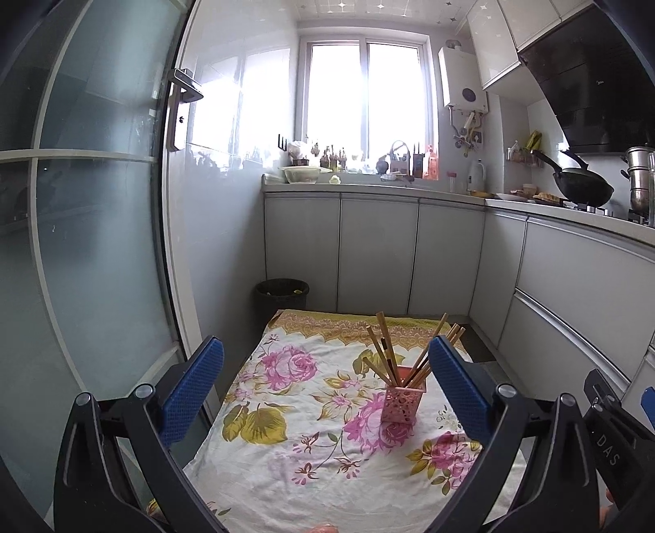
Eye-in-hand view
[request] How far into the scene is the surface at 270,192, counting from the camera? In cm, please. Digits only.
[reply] 127.2
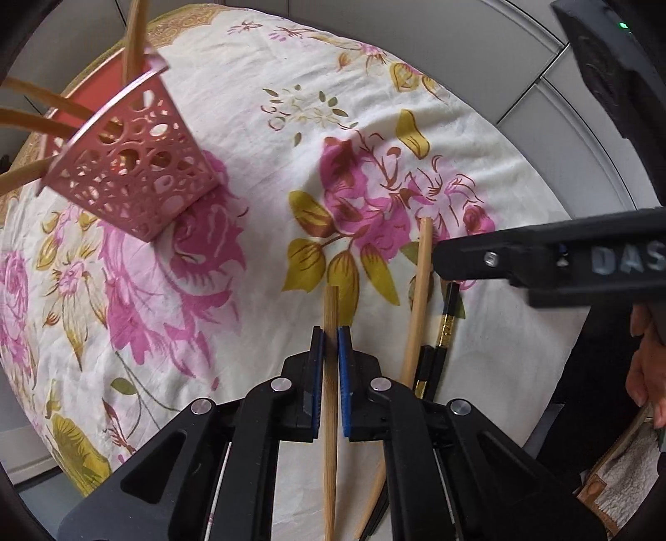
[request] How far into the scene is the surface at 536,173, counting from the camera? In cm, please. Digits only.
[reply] 18.2
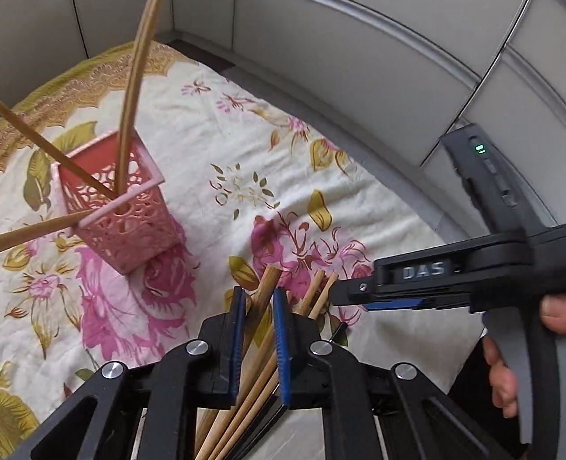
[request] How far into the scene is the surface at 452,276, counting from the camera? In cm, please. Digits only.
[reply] 11.0
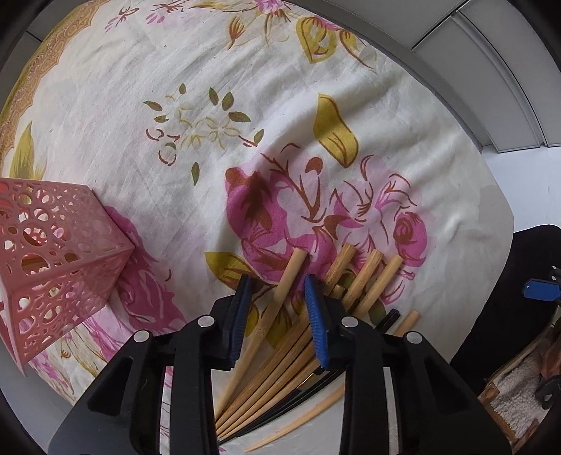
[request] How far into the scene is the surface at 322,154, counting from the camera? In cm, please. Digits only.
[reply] 12.1
